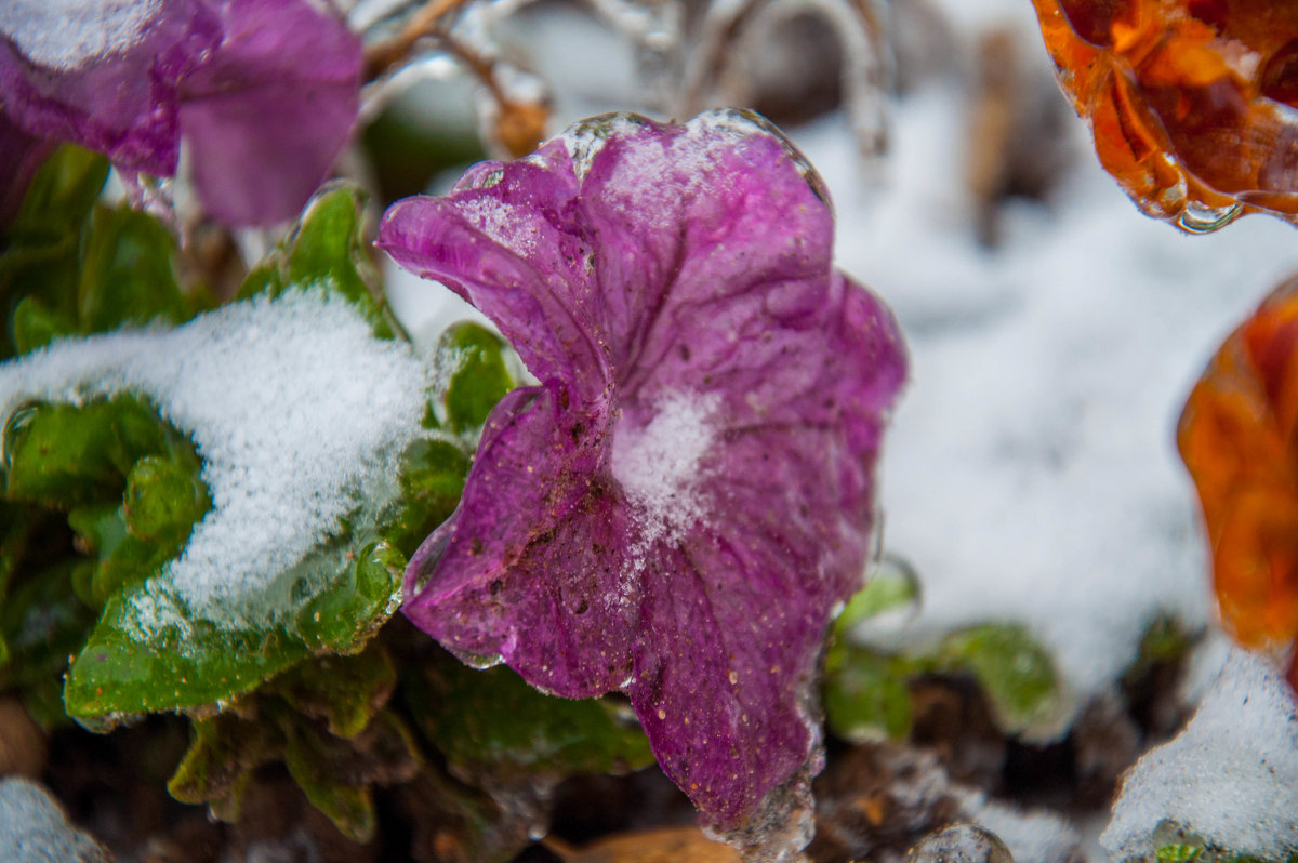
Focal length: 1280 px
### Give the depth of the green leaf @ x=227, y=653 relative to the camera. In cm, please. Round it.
Approximately 12 centimeters.

